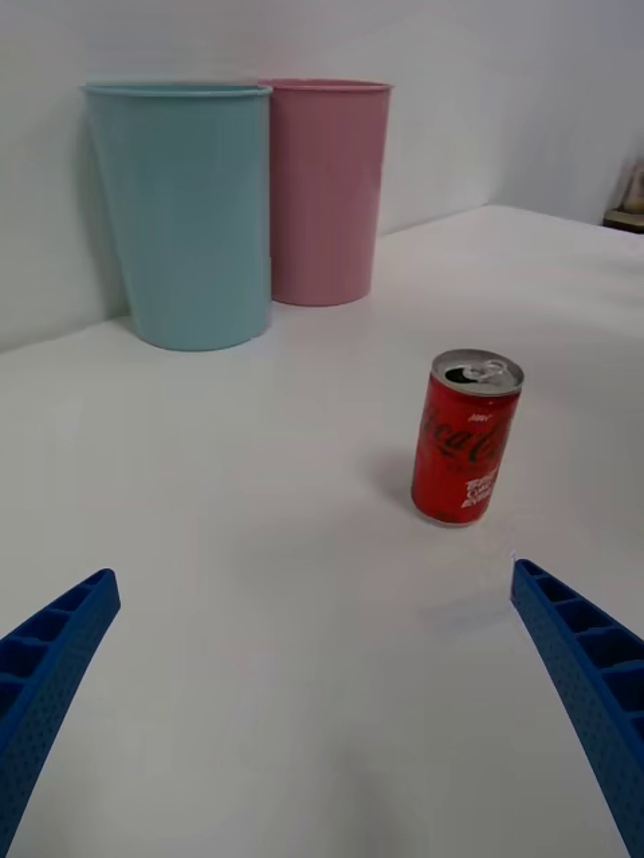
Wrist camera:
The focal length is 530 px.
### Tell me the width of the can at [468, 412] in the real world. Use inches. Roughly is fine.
My estimate is 2 in.

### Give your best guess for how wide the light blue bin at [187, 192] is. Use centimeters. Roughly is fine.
Roughly 15 cm.

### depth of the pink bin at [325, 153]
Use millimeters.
532 mm from the camera.

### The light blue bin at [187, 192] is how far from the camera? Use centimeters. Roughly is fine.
Maybe 45 cm.

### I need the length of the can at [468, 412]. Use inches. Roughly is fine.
It comes to about 4 in.

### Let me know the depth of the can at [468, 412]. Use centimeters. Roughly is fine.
I'd estimate 29 cm.

